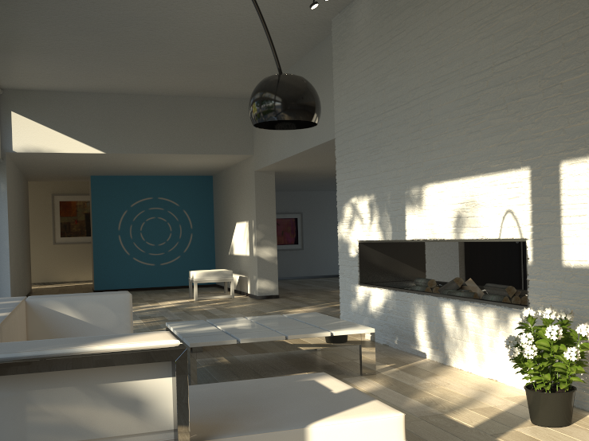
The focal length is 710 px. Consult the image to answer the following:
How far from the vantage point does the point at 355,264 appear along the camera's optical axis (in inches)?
255

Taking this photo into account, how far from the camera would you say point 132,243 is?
13.6 metres

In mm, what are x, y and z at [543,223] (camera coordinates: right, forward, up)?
(1363, 3810, -15)

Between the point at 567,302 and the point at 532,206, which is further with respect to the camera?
the point at 532,206

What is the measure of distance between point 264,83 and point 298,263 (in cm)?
1306

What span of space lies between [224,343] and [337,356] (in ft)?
4.39

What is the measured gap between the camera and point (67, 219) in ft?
55.6

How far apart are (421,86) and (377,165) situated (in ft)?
3.17

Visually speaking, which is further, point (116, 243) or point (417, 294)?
point (116, 243)

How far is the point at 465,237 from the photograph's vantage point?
4.60m

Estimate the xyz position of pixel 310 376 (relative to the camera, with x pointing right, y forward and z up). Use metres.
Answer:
(0.06, 2.80, -0.62)

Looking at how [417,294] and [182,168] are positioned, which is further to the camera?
[182,168]

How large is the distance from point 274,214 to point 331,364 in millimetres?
5911

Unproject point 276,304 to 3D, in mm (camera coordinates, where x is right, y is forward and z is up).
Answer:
(-243, 9865, -1175)

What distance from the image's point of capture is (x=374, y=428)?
7.04 feet

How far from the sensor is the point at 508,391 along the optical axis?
3998 millimetres

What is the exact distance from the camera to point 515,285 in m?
8.99

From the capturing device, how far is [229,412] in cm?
227

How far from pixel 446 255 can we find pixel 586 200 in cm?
559

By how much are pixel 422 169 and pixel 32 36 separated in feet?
14.7

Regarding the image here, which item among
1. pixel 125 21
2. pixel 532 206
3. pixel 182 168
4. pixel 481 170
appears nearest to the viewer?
pixel 532 206

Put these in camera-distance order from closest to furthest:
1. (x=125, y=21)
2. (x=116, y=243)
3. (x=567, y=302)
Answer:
(x=567, y=302)
(x=125, y=21)
(x=116, y=243)

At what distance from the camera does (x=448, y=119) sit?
4.80m
